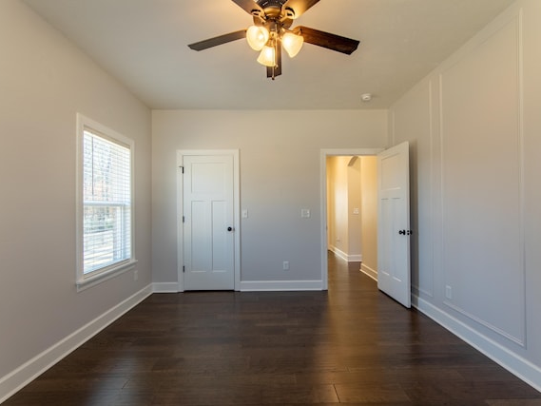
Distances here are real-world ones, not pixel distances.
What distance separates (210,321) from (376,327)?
1682 millimetres

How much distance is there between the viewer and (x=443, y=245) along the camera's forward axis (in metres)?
2.75

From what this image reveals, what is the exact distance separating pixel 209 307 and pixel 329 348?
1.59m

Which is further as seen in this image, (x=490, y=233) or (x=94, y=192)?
(x=94, y=192)

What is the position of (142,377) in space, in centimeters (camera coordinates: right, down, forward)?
(-91, 124, 198)

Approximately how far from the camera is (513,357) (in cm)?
196

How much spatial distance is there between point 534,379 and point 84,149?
3.90 meters

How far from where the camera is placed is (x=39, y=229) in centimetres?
207

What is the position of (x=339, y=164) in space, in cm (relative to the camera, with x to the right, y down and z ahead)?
(172, -94, 683)

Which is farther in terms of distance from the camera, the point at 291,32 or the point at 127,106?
the point at 127,106

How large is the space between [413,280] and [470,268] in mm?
1013

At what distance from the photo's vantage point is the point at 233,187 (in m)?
3.98

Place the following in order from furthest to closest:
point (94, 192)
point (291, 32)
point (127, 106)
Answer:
point (127, 106), point (94, 192), point (291, 32)

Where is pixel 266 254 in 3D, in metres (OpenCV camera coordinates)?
(-0.05, 0.74, 4.00)

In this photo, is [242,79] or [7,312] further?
[242,79]

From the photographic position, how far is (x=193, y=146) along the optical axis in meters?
3.99

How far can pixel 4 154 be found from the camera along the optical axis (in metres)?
1.80

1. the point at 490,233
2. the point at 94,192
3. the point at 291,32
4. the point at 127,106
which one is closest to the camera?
the point at 291,32

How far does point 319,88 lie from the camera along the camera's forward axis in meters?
3.29

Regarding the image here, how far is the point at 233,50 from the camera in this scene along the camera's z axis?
98.2 inches

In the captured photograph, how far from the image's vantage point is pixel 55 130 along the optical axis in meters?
2.22

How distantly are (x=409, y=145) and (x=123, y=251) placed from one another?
3660 millimetres

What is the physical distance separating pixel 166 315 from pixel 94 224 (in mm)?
1243
